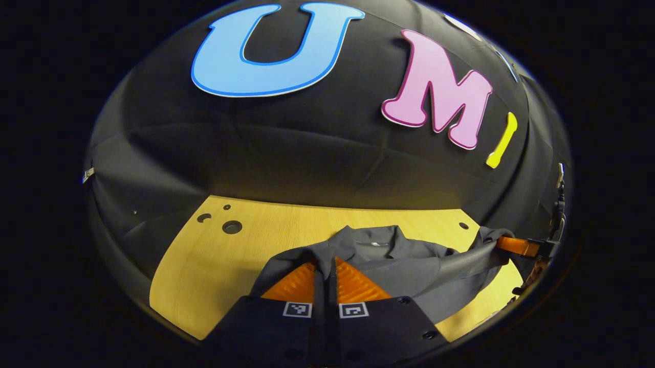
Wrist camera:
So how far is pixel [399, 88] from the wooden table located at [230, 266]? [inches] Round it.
Just about 21 in.

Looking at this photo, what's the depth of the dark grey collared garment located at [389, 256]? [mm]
Around 341 mm.

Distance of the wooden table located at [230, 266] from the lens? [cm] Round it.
Approximately 26 cm.

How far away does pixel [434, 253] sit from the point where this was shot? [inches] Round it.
It's about 14 in away.

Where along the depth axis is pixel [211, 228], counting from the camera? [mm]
Its depth is about 328 mm.

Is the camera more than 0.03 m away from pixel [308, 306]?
Yes.

